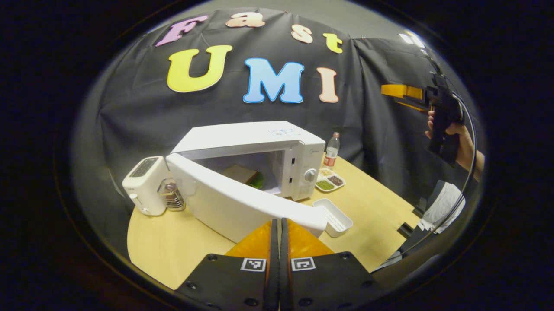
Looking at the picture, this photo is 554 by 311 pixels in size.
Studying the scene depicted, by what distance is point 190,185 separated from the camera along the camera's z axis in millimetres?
224

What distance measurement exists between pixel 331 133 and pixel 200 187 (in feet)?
3.176

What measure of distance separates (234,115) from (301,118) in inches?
16.04

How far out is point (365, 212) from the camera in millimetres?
434

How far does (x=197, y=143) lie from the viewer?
0.326 meters

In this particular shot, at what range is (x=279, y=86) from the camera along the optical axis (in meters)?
0.683

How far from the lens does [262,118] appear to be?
0.736 metres

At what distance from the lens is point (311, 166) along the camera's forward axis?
0.422 m

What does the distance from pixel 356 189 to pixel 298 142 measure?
1.401 feet

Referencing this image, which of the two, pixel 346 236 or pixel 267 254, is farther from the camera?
pixel 346 236

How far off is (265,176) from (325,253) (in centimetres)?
47.5

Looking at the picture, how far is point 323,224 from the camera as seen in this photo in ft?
0.440

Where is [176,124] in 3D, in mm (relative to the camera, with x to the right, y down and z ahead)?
(-493, -192, 528)

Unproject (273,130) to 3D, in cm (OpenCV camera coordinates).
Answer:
(-1.4, -11.2, 46.4)

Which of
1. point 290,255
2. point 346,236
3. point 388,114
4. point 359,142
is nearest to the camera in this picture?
point 290,255

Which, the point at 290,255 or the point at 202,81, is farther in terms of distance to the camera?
the point at 202,81

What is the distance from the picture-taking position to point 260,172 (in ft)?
1.809

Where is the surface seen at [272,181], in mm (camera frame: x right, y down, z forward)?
(-17, 100, 528)

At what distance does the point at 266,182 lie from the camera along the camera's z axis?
521 mm

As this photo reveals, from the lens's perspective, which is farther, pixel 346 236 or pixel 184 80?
pixel 184 80

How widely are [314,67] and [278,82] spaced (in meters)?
0.294

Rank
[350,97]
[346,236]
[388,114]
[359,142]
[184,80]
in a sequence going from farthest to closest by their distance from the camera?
[359,142], [350,97], [388,114], [184,80], [346,236]

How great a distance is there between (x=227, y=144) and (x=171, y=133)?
462mm
